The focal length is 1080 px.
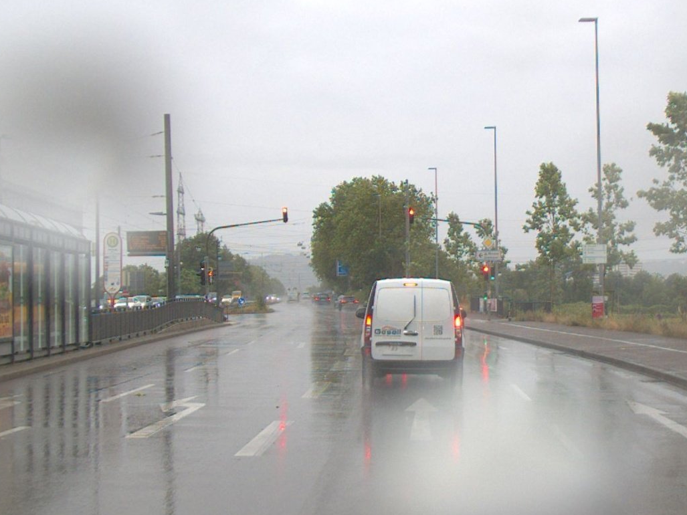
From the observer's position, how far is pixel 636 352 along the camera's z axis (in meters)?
25.3

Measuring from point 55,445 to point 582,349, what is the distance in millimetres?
20018

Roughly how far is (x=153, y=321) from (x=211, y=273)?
27293 mm

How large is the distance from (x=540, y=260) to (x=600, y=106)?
17.1 metres

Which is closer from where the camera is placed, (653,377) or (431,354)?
(431,354)

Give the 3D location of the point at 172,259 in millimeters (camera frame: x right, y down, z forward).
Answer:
(-6912, 109, 44578)

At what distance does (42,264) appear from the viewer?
2413 cm

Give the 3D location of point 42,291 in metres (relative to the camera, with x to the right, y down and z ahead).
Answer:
(-6.51, 0.73, 24.03)

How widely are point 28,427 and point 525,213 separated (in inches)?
1956

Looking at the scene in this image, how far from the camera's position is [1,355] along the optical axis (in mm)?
24017

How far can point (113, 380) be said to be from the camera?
33186 mm

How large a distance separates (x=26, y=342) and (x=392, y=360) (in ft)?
29.5

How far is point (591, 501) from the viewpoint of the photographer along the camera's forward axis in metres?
7.79

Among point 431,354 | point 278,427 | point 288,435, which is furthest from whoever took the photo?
point 431,354

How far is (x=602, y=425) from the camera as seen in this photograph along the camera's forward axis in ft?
142

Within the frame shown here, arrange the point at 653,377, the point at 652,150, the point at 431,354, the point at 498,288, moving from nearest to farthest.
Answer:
the point at 431,354 → the point at 653,377 → the point at 652,150 → the point at 498,288

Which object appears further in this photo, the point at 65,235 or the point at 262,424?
the point at 65,235

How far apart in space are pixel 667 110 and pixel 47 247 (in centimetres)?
2097

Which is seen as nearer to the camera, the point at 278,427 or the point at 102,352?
the point at 278,427

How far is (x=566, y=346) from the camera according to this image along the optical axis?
3094cm

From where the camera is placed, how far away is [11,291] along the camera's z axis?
21.6m

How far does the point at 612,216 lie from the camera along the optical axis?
48536 mm

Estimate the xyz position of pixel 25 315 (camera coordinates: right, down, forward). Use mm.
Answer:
(-6499, 1136, 22766)
